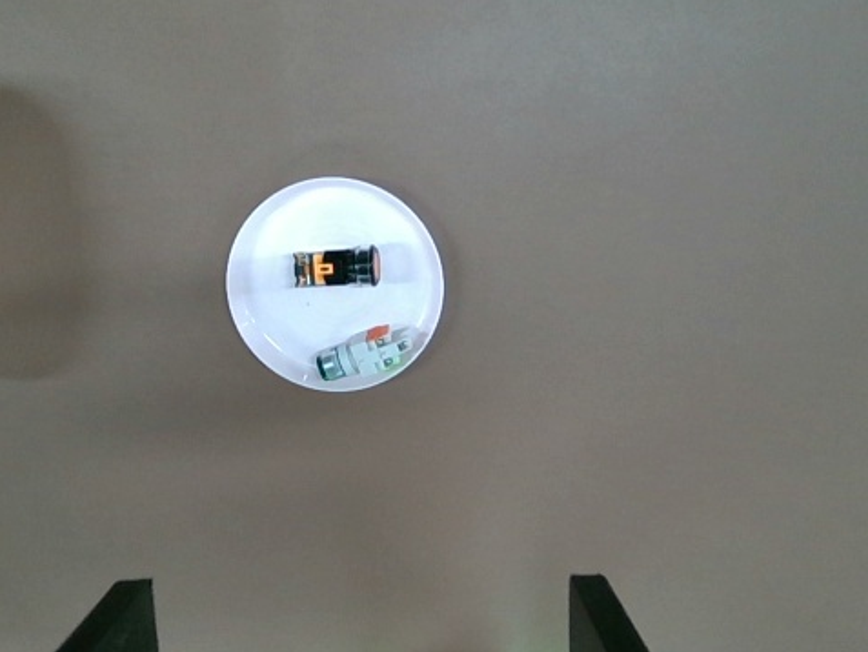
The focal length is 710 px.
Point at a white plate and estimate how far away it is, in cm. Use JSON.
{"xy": [288, 323], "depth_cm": 61.9}
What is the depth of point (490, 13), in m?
0.557
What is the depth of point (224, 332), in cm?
62.9
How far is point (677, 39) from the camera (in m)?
0.559
